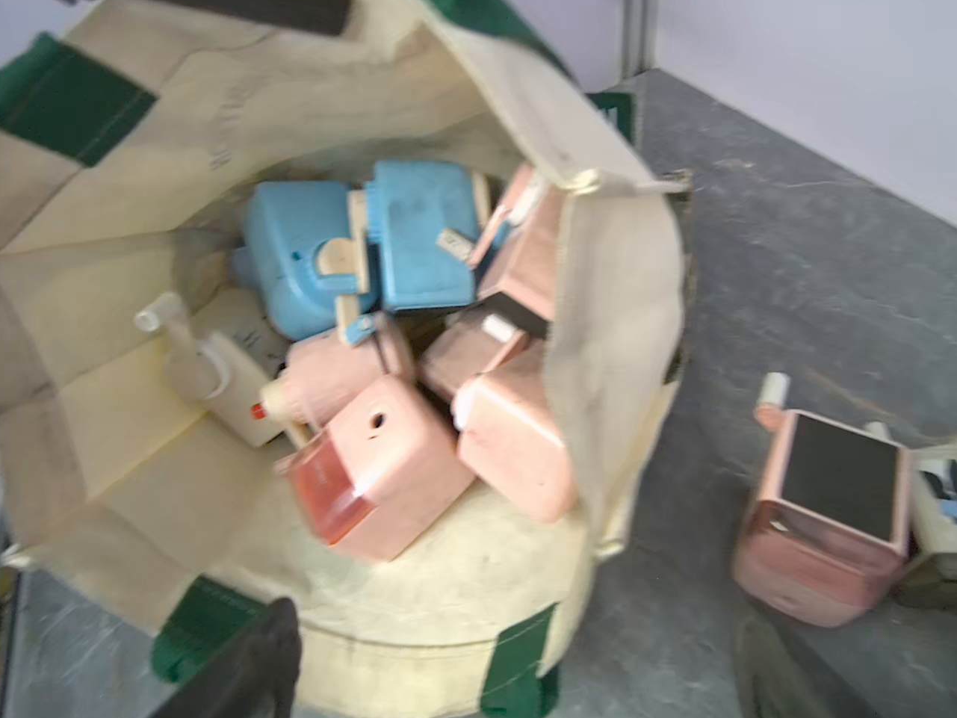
Operator: If the arm adds an item to the right end of the row formed by the pink pencil sharpener located at column 822, row 546 and the pink windowed sharpener located at column 379, row 474, which one does it go next to, the pink windowed sharpener located at column 379, row 474 or the pink pencil sharpener located at column 822, row 546?
Robot: the pink pencil sharpener
Operator: If this photo were cut into a left photo and a right photo, which one, right or left, would the blue sharpener located at column 294, row 210 mostly be missing from?
Robot: right
Operator: To shift a digital zoom from framing the pink windowed sharpener located at column 379, row 474 to framing the pink pencil sharpener located at column 822, row 546, which horizontal direction must the view pan in the image, right or left?
Robot: right
Operator: Suppose the image is mirrored so that its top and bottom trade places. Is the blue sharpener located at column 294, row 210 then on the left or right side?
Robot: left
